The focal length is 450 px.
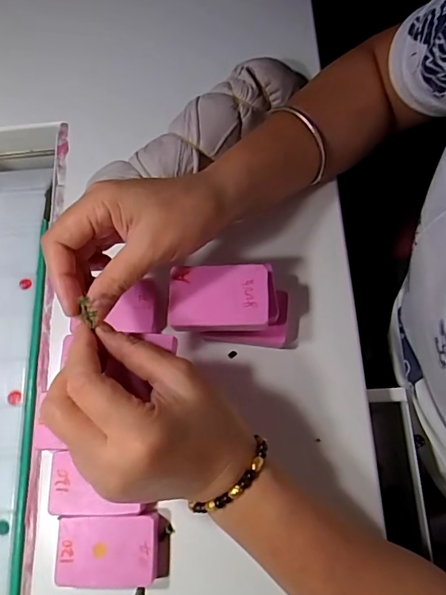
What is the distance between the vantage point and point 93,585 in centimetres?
30.5

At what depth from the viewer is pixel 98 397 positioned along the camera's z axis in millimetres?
220

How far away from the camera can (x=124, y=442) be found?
0.214 meters

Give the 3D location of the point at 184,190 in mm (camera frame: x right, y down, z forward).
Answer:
(-24, -67, 283)

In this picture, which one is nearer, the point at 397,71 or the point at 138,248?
the point at 138,248

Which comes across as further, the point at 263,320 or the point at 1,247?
the point at 1,247

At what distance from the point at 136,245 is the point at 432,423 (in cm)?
29.0

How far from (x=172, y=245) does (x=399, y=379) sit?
249 mm

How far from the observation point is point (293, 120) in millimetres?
337

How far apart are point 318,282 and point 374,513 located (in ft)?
0.575

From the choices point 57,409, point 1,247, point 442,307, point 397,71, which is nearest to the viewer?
point 57,409

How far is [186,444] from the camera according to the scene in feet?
0.749

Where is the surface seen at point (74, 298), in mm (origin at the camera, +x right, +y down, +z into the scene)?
(-89, 1, 268)

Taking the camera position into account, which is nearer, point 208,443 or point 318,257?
point 208,443

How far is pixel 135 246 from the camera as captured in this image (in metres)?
0.272

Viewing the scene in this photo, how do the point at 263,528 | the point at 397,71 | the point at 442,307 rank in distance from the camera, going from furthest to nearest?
the point at 397,71, the point at 442,307, the point at 263,528

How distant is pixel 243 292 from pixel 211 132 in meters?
0.144

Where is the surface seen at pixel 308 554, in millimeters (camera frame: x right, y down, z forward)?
(48, 145, 252)

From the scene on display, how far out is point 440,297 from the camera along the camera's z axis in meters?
0.296

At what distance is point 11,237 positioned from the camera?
39.5cm

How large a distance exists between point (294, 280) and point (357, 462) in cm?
14.7

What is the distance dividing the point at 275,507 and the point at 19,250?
29.7 centimetres

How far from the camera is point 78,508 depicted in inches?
12.48
